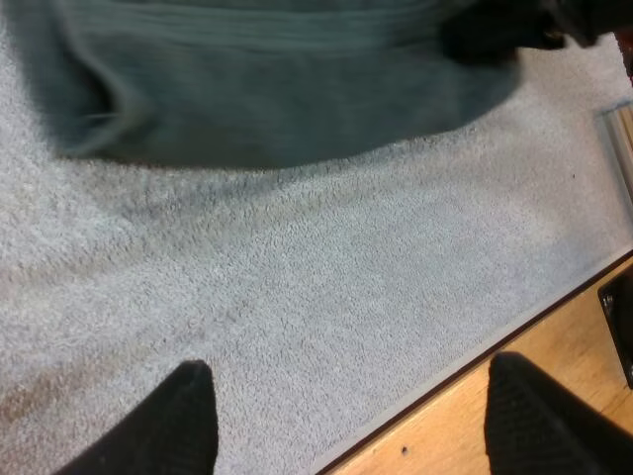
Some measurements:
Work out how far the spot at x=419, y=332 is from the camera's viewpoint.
37.4 cm
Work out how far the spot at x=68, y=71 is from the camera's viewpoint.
27.8 cm
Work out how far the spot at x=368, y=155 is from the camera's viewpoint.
37.3 cm
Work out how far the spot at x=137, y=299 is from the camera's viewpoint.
27.9 cm
